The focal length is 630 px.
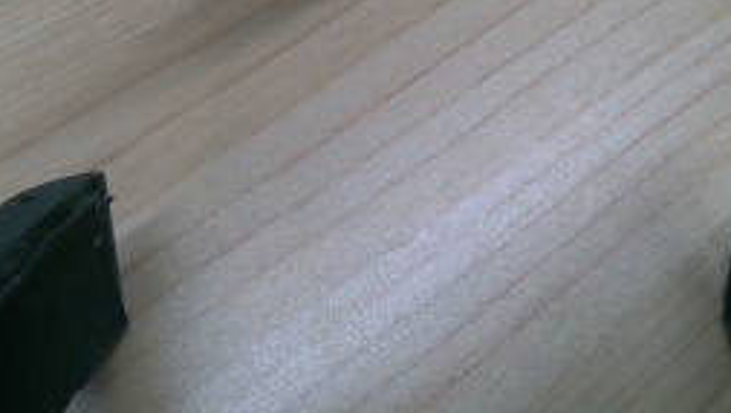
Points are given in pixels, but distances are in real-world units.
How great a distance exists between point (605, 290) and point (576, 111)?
1.26 inches

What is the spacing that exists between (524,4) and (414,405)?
7.6 cm

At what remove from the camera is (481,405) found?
0.09 metres

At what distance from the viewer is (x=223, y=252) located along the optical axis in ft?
0.33

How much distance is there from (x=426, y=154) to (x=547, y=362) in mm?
38

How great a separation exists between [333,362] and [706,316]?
2.23 inches

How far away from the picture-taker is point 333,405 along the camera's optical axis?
0.09m

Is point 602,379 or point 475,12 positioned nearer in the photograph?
point 602,379

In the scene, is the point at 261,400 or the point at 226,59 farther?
the point at 226,59

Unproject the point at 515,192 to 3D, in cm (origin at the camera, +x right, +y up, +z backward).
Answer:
(2.5, 0.2, -10.4)

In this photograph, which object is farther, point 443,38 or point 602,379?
point 443,38

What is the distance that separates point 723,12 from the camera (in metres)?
0.12

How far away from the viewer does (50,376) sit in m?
0.07

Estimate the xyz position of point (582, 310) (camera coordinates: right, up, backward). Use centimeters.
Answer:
(3.3, -1.6, -9.7)

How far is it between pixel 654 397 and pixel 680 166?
0.04 meters

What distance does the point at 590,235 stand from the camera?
0.10m

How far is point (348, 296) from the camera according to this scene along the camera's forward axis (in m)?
0.10

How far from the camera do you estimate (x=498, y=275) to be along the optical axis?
98 mm

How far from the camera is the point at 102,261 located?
7.9 centimetres

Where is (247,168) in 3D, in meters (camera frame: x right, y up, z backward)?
(-0.020, 0.006, -0.105)

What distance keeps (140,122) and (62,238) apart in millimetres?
42
